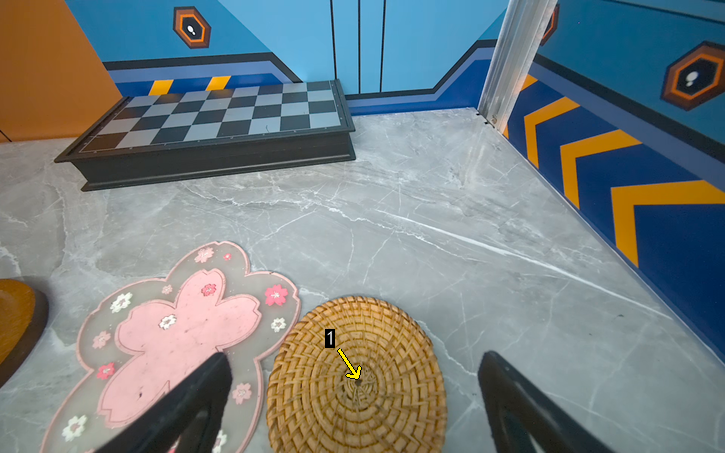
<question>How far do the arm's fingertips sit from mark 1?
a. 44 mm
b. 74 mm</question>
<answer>b.</answer>
